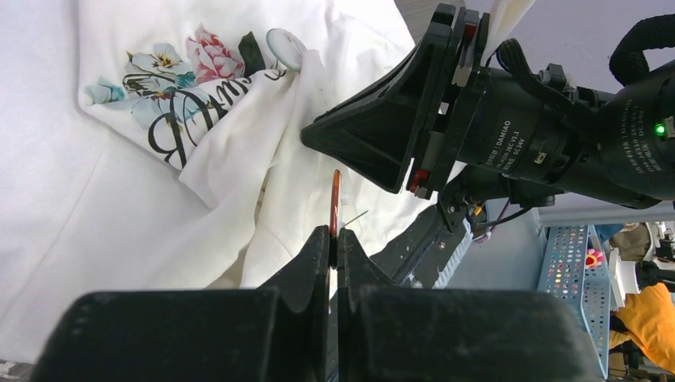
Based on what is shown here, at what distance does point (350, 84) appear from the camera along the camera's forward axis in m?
0.377

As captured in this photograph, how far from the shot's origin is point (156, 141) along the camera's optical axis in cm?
22.0

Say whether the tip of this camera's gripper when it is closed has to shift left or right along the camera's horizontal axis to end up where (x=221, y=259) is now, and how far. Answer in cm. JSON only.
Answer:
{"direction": "left", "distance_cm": 6.4}

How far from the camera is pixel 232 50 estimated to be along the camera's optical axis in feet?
0.928

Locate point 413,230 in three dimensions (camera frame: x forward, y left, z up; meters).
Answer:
(0.439, -0.097, -0.049)

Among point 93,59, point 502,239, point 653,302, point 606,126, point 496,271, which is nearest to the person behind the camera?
point 606,126

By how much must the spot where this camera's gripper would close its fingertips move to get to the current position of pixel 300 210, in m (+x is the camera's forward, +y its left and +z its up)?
(0.083, 0.022, 0.006)

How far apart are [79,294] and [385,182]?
7.52 inches

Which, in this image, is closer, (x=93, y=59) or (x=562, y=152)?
(x=562, y=152)

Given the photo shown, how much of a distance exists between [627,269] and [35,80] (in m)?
1.585

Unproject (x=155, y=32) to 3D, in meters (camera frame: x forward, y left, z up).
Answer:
(0.233, 0.124, 0.109)

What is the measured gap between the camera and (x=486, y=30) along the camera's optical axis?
6.51 inches

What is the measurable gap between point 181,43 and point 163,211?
123 millimetres

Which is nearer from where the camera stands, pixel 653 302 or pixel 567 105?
pixel 567 105

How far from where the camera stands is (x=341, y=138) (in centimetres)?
22.7

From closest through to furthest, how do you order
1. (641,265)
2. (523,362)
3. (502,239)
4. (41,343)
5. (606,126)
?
(523,362) < (606,126) < (41,343) < (502,239) < (641,265)

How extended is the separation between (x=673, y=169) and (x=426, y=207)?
0.326 m

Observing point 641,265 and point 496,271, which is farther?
point 641,265

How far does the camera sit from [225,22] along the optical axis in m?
0.281

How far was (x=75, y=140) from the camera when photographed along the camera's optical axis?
20.0 centimetres

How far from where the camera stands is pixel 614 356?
332.6cm

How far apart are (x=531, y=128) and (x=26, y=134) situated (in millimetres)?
270

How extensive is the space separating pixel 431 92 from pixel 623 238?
1483 millimetres

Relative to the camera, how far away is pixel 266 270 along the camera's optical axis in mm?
208

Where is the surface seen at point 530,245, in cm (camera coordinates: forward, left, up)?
(73.9, -41.7, -11.6)

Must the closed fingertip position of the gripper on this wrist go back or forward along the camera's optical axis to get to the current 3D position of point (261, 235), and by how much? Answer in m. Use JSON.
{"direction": "forward", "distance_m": 0.067}

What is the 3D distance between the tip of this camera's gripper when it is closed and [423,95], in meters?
0.088
